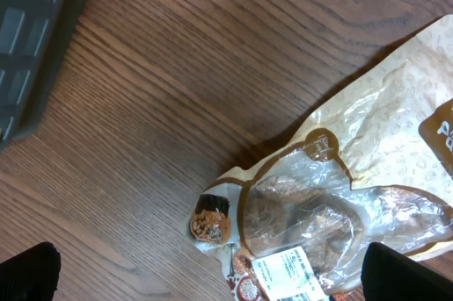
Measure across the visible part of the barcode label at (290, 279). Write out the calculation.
True size ≈ 4.0 cm
Opposite edges: (264, 292), (311, 269)
Apparent size = sqrt((311 - 264)^2 + (292 - 269)^2) = 52 px
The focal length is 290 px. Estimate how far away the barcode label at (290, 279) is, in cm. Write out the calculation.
Distance = focal length * true size / apparent size = 290 * 4.0 / 52 = 22.3 cm
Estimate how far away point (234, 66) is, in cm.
21.0
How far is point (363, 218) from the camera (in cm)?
19.3
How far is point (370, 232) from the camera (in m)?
0.194
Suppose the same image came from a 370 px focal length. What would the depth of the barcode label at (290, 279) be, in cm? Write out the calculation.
Distance = focal length * true size / apparent size = 370 * 4.0 / 52 = 28.5 cm
